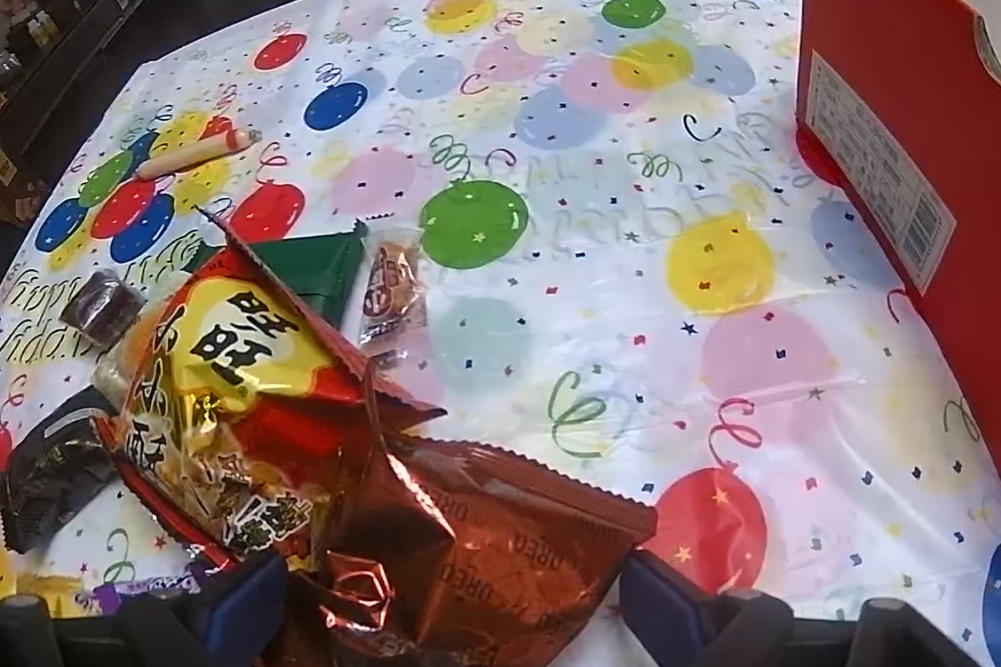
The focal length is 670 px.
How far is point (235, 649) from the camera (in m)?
0.104
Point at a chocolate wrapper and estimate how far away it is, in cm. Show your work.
Pixel: (464, 561)
Endpoints: (320, 546), (558, 652)
Span in the image = √((558 - 320)² + (652 - 546)²) = 261 px
Physical span ≈ 5.7 cm
Depth = focal length · physical span / span in the image = 670 · 5.7 / 261 = 14.6 cm
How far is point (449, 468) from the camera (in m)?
0.140
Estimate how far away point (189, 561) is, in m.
0.212
